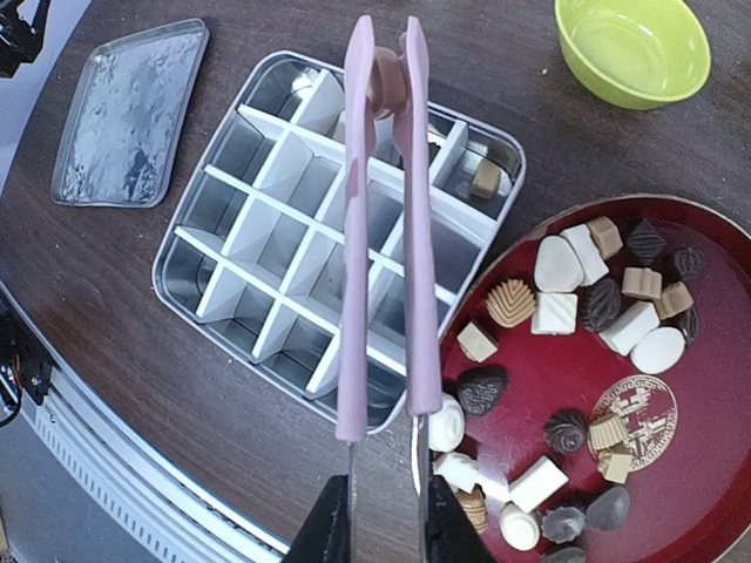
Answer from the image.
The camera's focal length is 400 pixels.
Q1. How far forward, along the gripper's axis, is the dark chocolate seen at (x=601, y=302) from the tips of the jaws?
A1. around 12.9 cm

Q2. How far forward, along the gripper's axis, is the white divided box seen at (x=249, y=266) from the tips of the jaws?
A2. around 16.6 cm

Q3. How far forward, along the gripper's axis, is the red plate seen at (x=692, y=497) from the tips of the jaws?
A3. around 6.0 cm

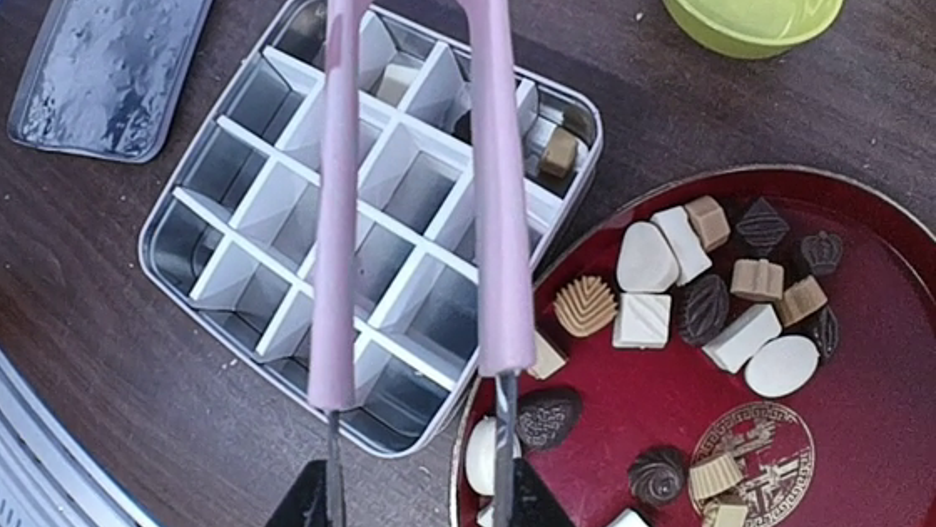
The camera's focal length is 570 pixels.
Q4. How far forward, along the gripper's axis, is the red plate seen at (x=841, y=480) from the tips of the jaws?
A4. around 6.4 cm

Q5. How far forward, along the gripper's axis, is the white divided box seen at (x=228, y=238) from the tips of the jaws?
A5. around 17.4 cm

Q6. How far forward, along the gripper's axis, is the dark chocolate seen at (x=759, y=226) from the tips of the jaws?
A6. around 14.8 cm

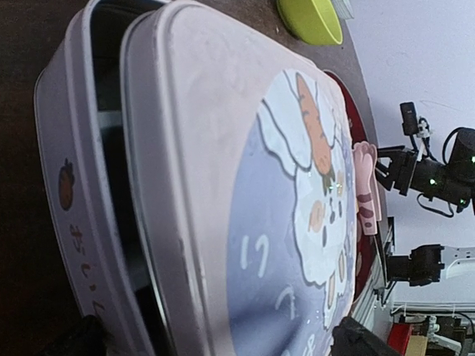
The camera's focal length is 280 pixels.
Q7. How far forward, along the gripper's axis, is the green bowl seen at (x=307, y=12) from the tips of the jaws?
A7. around 24.9 cm

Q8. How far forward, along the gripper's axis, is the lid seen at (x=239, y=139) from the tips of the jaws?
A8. around 1.1 cm

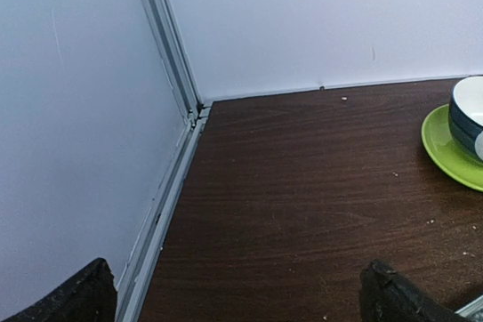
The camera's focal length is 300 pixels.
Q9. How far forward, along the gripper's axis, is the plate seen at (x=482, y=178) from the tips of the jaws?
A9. around 12.4 cm

